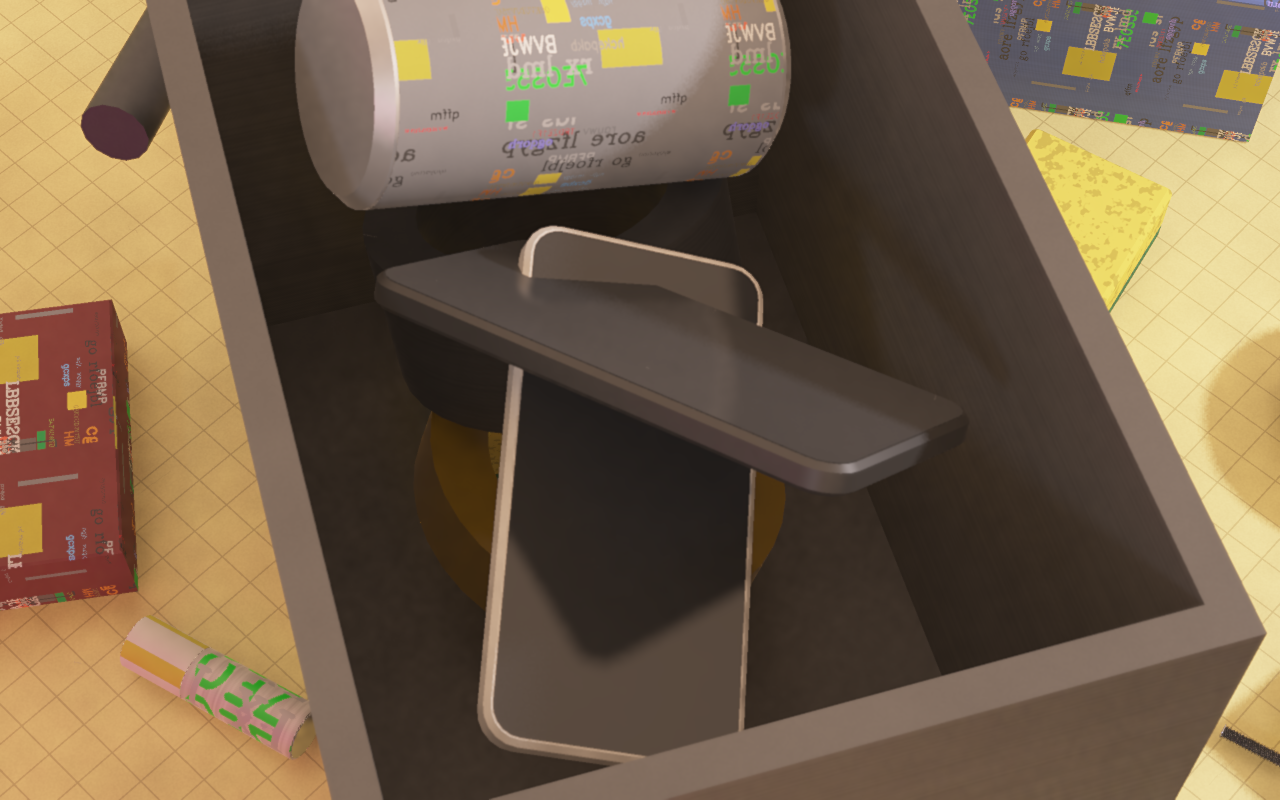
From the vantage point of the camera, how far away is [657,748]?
0.55 meters

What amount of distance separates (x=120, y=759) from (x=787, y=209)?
0.28m

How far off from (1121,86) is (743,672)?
34.6cm

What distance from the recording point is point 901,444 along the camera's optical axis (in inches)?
20.14

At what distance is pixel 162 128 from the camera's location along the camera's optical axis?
827 mm

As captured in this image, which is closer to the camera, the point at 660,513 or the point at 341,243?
the point at 660,513

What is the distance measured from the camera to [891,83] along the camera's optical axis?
60.7cm

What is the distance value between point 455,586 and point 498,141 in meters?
0.20

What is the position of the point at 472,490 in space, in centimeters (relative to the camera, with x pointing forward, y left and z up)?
(64.5, 4.9, -2.6)

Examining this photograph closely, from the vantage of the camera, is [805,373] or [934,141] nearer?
[805,373]

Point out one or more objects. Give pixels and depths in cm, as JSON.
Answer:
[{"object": "can", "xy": [535, 94], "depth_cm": 56.7}, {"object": "battery", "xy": [219, 686], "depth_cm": 68.7}]

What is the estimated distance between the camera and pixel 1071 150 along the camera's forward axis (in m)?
0.79

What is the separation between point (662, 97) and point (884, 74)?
0.221 feet

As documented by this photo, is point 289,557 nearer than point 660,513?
Yes

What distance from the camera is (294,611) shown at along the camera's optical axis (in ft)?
1.56

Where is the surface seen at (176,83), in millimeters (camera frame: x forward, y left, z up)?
(553, 116, 79)

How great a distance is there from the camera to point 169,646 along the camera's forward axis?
0.69m

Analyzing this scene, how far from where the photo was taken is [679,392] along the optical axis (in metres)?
0.52
